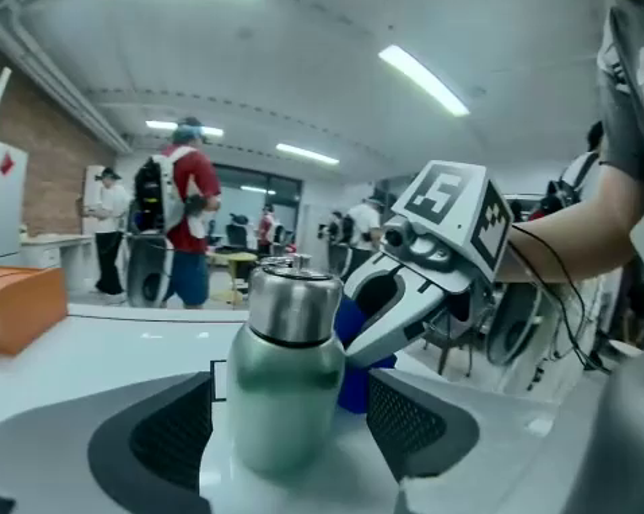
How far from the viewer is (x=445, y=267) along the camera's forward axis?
5.55 inches

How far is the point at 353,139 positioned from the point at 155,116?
11.936ft

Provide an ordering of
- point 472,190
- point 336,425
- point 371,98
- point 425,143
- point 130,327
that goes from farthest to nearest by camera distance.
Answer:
point 425,143
point 371,98
point 130,327
point 336,425
point 472,190

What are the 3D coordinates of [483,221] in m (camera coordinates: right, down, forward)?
(0.107, -0.025, 0.120)

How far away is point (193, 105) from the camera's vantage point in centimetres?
228.3

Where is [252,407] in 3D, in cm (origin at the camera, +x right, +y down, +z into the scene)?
(-3.8, 8.7, 9.6)

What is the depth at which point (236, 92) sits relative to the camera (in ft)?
7.489

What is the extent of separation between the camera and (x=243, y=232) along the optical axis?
2.645 meters

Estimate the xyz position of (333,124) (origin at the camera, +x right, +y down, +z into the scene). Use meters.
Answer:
(0.238, -2.244, 3.156)

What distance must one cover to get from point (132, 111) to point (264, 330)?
14.870 ft

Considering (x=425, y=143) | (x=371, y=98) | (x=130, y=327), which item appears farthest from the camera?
(x=425, y=143)

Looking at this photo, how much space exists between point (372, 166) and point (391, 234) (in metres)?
5.096

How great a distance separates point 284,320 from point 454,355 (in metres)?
2.381

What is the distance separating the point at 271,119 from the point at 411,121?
7.191 ft

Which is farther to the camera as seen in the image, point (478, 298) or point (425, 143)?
point (425, 143)

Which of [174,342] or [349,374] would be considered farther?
[174,342]

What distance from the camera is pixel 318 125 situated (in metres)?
3.222

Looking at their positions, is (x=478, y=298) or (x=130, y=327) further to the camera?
(x=130, y=327)

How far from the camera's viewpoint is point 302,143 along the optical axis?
12.611 ft

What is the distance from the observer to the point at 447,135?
9.285ft

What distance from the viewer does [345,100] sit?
2487 mm

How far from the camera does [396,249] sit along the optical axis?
0.590 ft

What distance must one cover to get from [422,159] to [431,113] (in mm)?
1540
